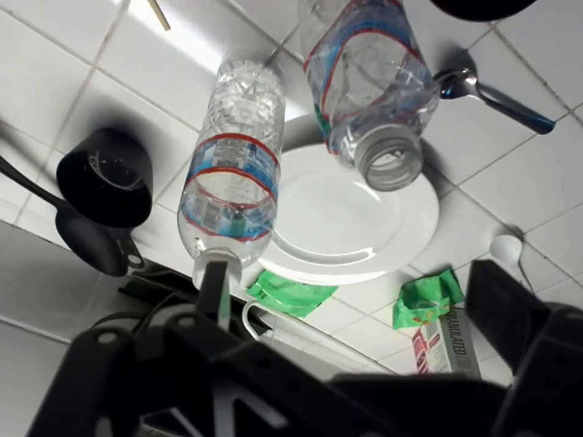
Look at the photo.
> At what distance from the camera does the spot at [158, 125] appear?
about 16.3 inches
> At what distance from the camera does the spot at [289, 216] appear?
about 19.3 inches
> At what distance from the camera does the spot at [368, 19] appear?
about 8.7 inches
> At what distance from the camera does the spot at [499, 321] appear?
about 5.6 inches
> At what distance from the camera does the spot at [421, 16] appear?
about 13.2 inches
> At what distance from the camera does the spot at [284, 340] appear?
about 27.6 inches
